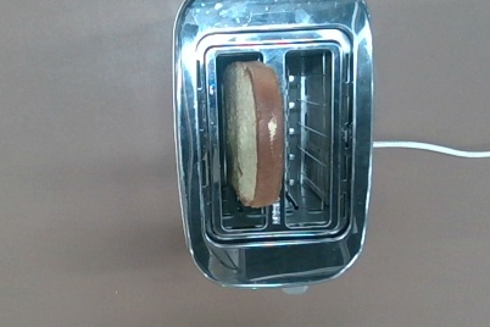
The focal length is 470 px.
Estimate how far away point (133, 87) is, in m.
0.537
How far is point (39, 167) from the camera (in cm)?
55.8
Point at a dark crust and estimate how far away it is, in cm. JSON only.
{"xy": [268, 99], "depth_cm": 31.1}
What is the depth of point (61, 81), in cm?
53.5
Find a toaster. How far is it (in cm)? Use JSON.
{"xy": [295, 21], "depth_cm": 34.6}
